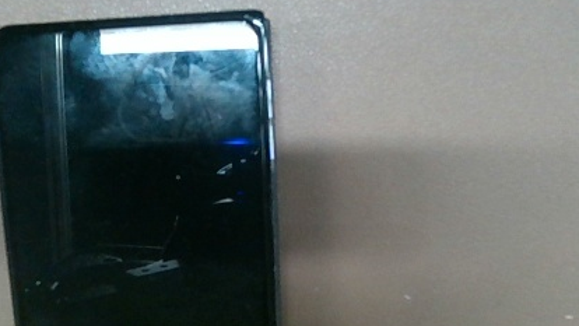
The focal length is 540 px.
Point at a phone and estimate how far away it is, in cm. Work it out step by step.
Location: (134, 123)
Endpoints: (12, 279), (275, 265)
Size in pixels = sqrt((275 - 12)^2 + (279 - 265)^2) = 263 px
True size ≈ 7.0 cm
Distance = focal length * true size / size in pixels = 540 * 7.0 / 263 = 14.4 cm
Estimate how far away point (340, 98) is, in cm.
14.2
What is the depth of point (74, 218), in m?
0.139
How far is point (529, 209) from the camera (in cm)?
14.6
